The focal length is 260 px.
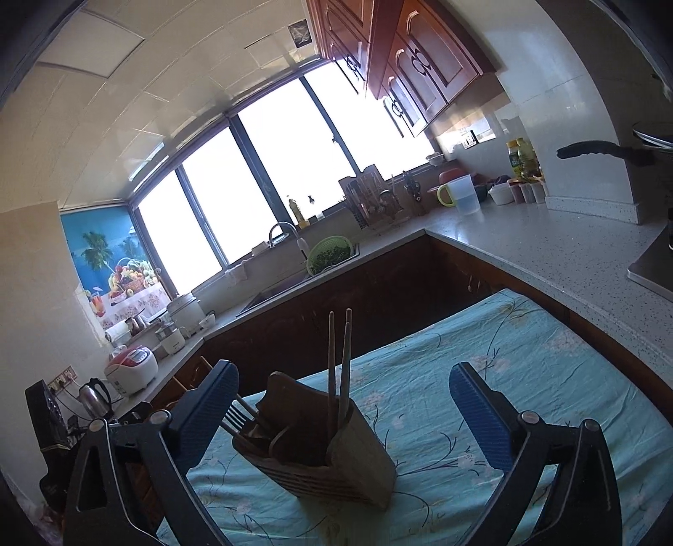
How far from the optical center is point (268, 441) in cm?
25.0

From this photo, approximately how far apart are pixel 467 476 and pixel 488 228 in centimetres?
69.8

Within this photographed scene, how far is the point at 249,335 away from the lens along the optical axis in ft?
4.674

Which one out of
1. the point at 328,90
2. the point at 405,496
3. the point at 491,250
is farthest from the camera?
the point at 328,90

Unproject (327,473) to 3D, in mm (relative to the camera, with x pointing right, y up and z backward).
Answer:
(-12, -158, -179)

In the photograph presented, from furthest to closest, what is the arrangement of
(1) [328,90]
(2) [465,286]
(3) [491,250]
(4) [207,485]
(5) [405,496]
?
1. (1) [328,90]
2. (2) [465,286]
3. (3) [491,250]
4. (4) [207,485]
5. (5) [405,496]

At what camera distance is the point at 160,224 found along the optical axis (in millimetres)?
2022

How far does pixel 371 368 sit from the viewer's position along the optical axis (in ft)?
1.509

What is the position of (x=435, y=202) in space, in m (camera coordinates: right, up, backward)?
(0.673, 0.611, -1.713)

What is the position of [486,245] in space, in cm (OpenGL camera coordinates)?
(37.0, 10.7, -58.1)

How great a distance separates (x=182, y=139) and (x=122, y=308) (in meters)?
1.495

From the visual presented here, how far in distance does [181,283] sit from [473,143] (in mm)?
2715

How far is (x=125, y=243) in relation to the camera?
1707mm

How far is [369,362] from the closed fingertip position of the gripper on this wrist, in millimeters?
370

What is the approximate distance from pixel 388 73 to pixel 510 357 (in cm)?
159.4

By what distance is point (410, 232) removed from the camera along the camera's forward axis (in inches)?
47.37

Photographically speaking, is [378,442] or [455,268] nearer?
[378,442]

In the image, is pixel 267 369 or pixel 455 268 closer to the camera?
pixel 455 268

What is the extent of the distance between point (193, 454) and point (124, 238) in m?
2.589

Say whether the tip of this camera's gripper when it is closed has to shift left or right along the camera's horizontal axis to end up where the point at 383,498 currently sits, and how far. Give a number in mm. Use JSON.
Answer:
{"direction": "right", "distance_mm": 42}

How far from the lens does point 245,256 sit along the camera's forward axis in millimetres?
2033

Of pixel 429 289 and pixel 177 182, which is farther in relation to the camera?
pixel 177 182

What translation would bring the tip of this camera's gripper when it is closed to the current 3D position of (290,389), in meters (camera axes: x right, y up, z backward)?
(-0.052, -0.064, -0.108)

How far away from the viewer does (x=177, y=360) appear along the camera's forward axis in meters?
1.176

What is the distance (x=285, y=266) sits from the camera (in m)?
1.985

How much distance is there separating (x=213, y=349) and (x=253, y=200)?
126.8 centimetres

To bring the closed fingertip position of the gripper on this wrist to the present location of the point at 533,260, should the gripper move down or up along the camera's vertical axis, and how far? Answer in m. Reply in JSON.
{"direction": "up", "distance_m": 0.089}
